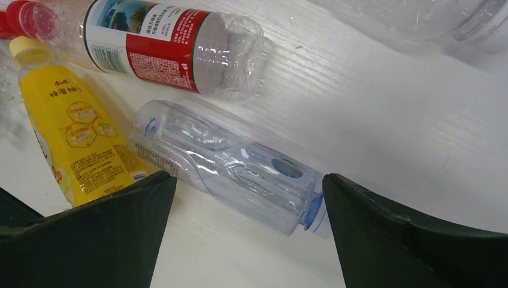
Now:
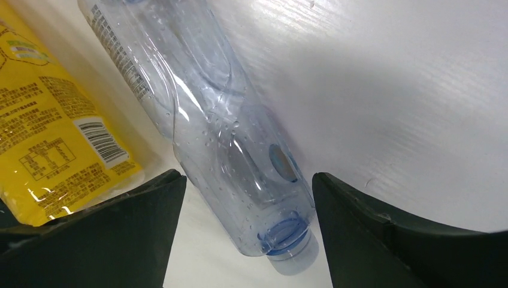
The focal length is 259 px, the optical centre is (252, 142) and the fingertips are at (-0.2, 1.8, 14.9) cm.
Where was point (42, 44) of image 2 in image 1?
[113, 122]
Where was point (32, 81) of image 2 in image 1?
[109, 148]
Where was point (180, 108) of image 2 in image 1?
[199, 165]
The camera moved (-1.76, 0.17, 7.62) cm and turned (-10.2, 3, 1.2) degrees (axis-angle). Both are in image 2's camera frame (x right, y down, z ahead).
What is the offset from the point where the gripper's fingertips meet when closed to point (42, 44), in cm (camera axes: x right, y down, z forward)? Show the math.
Match in image 1: (113, 122)
Lens distortion: small
Without the rotation = (113, 122) rotated by (10.2, -3, -1.2) degrees = (90, 76)
Parallax in x = 90 - 42 = 48 px
Pixels from centre = 90 - 252 = -162 px
Depth = (focal length * move right - pixels from centre * move ahead) / parallax = (259 * (-1.76) - (-162) * 7.62) / 48 = (-455.84 - (-1234.44)) / 48 = 778.6 / 48 = 16.2 cm
Right of the camera ~ -13.3 cm
Down from the camera ~ -6.2 cm
From the fingertips = (right, down, depth) - fingertips = (-13.3, -6.2, 16.2) - (-0.2, 1.8, 14.9) = (-13.1, -8.0, 1.3) cm
Would the fingertips close on that exact spot? no
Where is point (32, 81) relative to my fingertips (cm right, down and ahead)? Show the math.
Match in image 1: (109, 148)
Lens distortion: small
Without the rotation = (109, 148) rotated by (10.2, -3, -1.2) degrees = (89, 104)
Parallax in x = 89 - 32 = 57 px
Pixels from centre = 89 - 252 = -163 px
Depth = (focal length * move right - pixels from centre * move ahead) / parallax = (259 * (-1.76) - (-163) * 7.62) / 57 = (-455.84 - (-1242.06)) / 57 = 786.22 / 57 = 13.8 cm
Right of the camera ~ -11.9 cm
Down from the camera ~ -3.3 cm
From the fingertips = (right, down, depth) - fingertips = (-11.9, -3.3, 13.8) - (-0.2, 1.8, 14.9) = (-11.7, -5.1, -1.1) cm
Would the fingertips close on that exact spot? no
